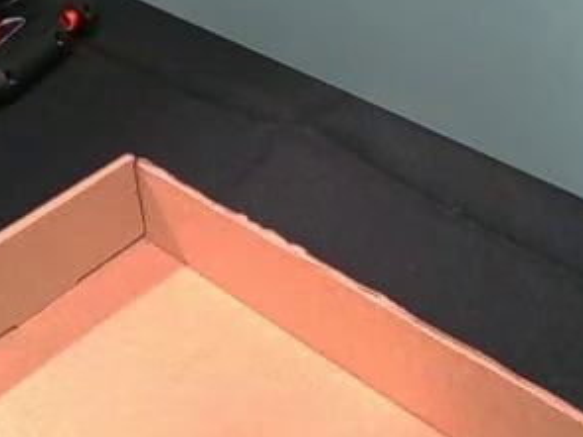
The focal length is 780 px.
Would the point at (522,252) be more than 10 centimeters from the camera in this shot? Yes.
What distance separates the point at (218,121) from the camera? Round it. Somewhere near 38 centimeters.
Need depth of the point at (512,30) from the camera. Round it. 64 centimeters.
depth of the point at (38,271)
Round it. It's roughly 27 centimeters from the lens.
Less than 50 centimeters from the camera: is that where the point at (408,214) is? Yes.
